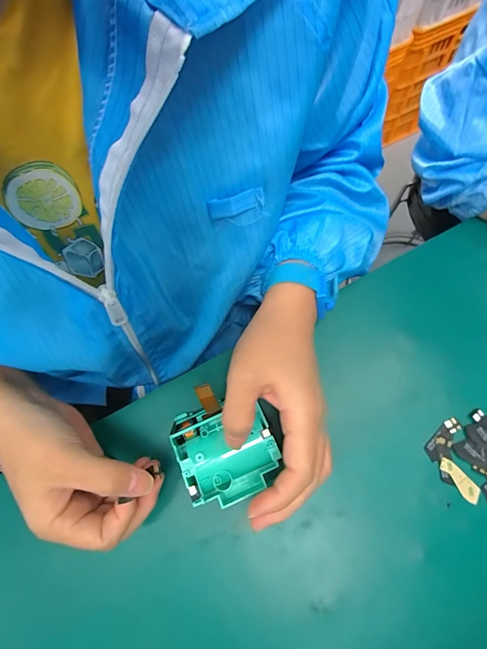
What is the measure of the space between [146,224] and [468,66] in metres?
0.301

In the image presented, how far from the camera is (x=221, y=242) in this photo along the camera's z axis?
26.1 cm

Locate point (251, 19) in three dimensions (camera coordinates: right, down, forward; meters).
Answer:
(0.004, -0.156, 0.181)

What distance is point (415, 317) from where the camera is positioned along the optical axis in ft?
1.395

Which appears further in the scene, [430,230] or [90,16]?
[430,230]

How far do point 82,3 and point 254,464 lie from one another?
0.910 feet

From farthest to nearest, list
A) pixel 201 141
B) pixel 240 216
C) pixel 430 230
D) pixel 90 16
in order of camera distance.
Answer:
1. pixel 430 230
2. pixel 240 216
3. pixel 201 141
4. pixel 90 16

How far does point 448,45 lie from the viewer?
3.335ft

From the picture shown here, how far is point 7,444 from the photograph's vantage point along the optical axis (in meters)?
0.241

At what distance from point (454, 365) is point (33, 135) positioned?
433 mm

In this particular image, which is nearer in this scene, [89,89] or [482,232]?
[89,89]

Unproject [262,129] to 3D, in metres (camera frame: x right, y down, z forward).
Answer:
(0.011, -0.117, 0.213)

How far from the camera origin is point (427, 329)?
419 millimetres

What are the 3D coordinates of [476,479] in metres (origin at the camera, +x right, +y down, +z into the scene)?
(0.188, 0.125, 0.285)

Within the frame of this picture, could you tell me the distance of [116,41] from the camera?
0.498 ft

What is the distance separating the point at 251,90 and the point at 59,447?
0.249m

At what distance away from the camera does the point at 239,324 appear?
0.437m

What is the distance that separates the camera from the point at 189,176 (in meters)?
0.225

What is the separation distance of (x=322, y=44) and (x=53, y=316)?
8.91 inches

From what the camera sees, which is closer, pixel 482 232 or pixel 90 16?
pixel 90 16

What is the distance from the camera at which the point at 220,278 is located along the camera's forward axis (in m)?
0.282

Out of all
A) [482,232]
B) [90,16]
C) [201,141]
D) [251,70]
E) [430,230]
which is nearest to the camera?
[90,16]

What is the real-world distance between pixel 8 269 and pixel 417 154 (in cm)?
38.2
